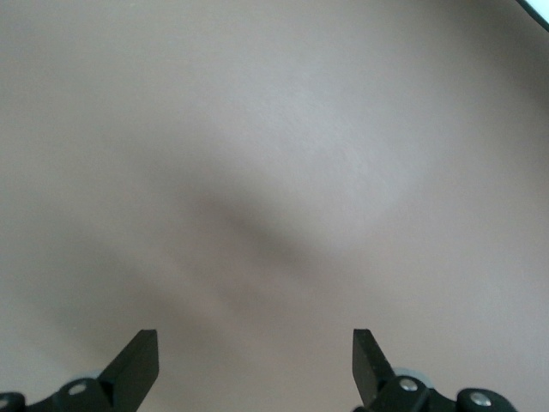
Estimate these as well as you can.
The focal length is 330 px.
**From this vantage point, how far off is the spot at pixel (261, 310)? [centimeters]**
About 42 centimeters.

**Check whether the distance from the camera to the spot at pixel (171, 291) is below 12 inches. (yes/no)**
no

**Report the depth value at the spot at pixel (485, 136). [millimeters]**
That's 374 millimeters.

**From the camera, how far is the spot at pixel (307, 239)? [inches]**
Roughly 16 inches.

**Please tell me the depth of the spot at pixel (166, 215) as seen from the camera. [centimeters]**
Around 40 centimeters.

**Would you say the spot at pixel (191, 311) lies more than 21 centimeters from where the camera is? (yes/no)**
yes

